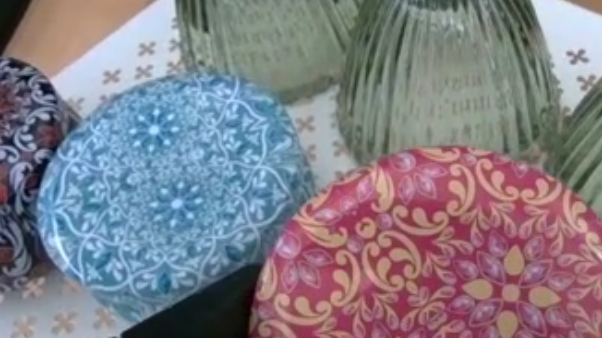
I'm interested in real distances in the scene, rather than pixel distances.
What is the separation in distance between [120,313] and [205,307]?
2.35 inches

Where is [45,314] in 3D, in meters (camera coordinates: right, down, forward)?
(-0.069, 0.040, 0.173)

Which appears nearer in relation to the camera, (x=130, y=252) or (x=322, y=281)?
(x=322, y=281)

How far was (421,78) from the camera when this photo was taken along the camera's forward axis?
0.505 feet

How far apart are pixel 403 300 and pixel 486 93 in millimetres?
84

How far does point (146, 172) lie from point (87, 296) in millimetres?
53

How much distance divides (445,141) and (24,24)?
0.452 metres

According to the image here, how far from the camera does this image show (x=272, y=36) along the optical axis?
18.8 centimetres

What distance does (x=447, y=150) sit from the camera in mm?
91

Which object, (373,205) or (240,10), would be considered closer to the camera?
(373,205)

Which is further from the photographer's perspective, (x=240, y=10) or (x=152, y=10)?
(x=152, y=10)

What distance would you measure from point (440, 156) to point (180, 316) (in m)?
0.044

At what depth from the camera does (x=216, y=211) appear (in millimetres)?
132

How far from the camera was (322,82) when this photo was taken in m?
0.196

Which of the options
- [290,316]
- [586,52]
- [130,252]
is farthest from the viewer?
[586,52]

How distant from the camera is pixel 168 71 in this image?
8.67 inches

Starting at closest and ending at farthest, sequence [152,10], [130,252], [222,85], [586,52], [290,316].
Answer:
[290,316], [130,252], [222,85], [586,52], [152,10]

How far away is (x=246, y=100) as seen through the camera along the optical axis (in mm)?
148

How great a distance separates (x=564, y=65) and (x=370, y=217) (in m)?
0.127

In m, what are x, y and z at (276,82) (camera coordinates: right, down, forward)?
(-0.007, -0.028, 0.195)

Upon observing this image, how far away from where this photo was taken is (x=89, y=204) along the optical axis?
140mm

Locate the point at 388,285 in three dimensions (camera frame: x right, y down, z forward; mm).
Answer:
(13, 17, 86)

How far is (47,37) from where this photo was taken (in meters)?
0.501
